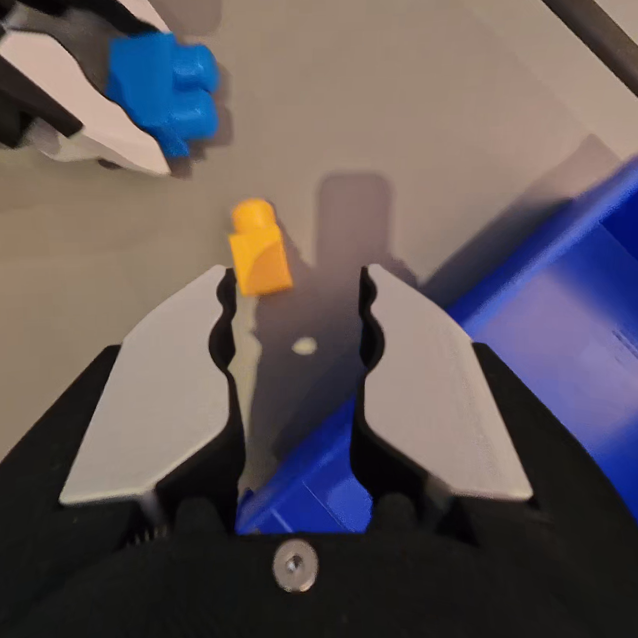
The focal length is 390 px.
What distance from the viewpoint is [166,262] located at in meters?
0.271

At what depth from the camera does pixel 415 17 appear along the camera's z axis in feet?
0.835

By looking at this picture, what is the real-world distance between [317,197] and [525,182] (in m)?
0.139

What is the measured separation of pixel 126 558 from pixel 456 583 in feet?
0.138

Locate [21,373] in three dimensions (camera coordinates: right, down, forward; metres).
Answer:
(-0.218, 0.037, 0.278)

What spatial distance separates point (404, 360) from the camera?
91 millimetres

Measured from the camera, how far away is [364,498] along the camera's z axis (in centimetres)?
27.7

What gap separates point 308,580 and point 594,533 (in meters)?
0.043

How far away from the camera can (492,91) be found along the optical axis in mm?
258

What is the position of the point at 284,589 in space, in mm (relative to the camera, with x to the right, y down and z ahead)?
(-5, 33, 51)

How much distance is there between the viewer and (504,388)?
0.085 metres

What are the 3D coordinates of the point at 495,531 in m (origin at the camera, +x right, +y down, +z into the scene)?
(0.026, 0.031, 0.061)

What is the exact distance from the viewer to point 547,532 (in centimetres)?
6.1

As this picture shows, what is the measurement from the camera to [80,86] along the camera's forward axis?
0.172m

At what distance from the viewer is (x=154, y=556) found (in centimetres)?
5.2
